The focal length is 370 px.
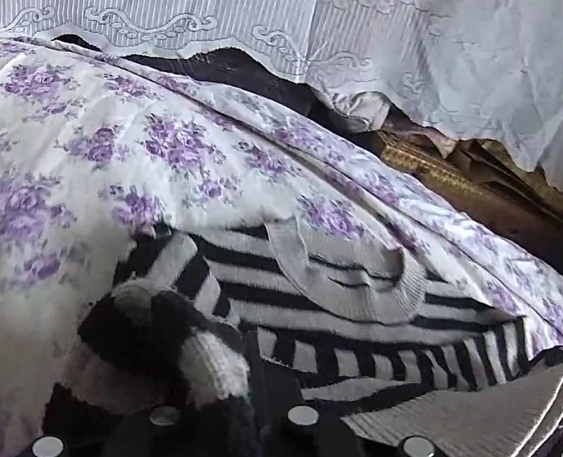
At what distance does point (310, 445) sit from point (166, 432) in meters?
0.033

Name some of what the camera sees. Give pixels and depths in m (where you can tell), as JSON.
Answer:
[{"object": "grey hem", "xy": [478, 430]}, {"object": "small black-and-white striped knit sweater", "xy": [357, 321], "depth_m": 0.270}, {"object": "grey ribbed collar", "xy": [363, 273], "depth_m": 0.309}]

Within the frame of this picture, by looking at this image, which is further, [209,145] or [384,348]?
[209,145]

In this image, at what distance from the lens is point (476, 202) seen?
62.6cm

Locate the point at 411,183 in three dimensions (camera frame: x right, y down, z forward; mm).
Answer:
(161, -56, 437)

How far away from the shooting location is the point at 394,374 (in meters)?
0.240

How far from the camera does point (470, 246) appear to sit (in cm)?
38.9

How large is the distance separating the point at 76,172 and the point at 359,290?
0.236 m

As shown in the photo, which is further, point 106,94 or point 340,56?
point 340,56

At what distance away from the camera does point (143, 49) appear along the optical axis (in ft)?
1.449

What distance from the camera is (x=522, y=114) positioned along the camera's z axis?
0.507m

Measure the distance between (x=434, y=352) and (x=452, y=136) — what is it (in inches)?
15.90

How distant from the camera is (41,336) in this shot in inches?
5.91

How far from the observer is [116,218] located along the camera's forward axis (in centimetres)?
22.6

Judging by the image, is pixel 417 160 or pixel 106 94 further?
pixel 417 160

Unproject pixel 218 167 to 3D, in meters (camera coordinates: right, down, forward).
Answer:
(-0.055, -0.054, 0.321)

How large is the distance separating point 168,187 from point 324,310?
151 mm

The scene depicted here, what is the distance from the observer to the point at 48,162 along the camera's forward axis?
229 millimetres
